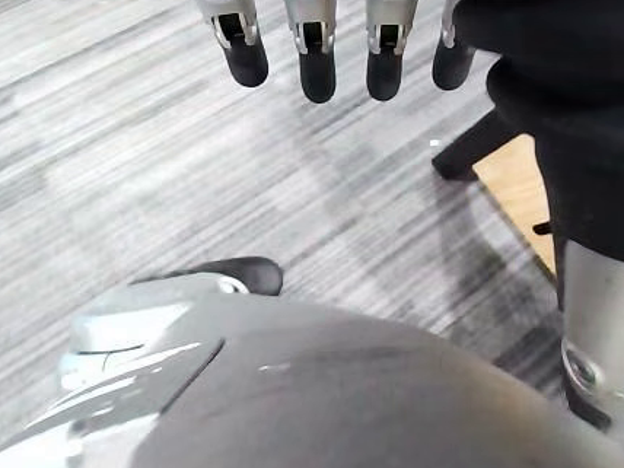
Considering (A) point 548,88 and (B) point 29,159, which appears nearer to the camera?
(A) point 548,88

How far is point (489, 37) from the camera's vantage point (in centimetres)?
6.3

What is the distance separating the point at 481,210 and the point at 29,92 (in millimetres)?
666

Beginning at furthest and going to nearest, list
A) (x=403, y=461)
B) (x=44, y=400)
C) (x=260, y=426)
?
(x=44, y=400)
(x=260, y=426)
(x=403, y=461)

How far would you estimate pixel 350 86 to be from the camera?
65.7 centimetres

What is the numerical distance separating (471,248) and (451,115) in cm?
20.9

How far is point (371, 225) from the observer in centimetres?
61.0

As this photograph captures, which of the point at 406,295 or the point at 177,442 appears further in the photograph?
the point at 406,295

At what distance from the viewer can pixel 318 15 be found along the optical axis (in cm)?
15.0

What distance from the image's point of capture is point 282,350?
0.17 m

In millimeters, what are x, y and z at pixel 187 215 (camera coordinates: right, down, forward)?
(-164, -27, 615)

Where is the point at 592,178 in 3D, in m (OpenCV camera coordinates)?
(0.046, -0.009, 0.067)

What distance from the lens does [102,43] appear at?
2.217 ft

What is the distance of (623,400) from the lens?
0.352 feet

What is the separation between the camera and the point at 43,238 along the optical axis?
2.029 feet

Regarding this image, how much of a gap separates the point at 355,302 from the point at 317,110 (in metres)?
0.28

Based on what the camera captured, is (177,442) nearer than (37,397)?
Yes

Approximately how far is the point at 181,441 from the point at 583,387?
0.387 feet

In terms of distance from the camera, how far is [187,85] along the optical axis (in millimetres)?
659

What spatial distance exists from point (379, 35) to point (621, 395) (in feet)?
0.45

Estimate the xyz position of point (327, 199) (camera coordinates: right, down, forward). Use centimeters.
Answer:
(2.3, -5.0, 61.9)

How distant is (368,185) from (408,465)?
53.9 cm

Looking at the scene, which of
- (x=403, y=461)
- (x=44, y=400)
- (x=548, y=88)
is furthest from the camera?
(x=44, y=400)
